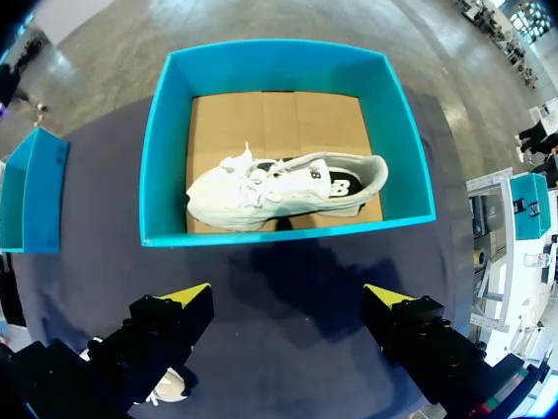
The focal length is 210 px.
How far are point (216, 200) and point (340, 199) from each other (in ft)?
0.541

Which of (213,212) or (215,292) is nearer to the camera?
(213,212)

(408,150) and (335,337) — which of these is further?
(335,337)

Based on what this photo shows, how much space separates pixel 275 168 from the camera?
0.262 meters

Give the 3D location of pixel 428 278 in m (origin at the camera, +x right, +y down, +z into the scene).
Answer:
(0.326, 0.151, 0.352)

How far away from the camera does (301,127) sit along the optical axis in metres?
0.367

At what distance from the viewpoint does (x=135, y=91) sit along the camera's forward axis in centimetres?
36.9

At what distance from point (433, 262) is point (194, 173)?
1.715 feet

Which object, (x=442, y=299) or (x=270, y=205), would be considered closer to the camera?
(x=270, y=205)

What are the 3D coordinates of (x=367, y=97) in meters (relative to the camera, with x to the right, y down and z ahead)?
(0.176, -0.227, 0.347)

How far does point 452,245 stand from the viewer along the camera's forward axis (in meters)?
0.368

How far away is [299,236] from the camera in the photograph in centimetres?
20.9

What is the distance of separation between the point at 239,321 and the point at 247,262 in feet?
0.359

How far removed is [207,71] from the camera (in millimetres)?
294

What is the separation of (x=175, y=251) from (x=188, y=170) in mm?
145

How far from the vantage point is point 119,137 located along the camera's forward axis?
34.9 cm

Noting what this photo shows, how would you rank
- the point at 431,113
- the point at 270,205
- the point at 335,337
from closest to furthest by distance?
the point at 270,205 < the point at 335,337 < the point at 431,113

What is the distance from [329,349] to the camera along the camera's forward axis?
322 millimetres

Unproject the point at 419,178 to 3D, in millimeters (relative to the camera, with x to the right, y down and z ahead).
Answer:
(199, -45, 245)

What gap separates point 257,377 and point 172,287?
0.239 metres

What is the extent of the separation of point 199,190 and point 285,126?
19.7cm

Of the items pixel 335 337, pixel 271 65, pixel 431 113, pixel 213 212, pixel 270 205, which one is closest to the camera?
pixel 270 205

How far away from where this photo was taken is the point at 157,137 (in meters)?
0.232
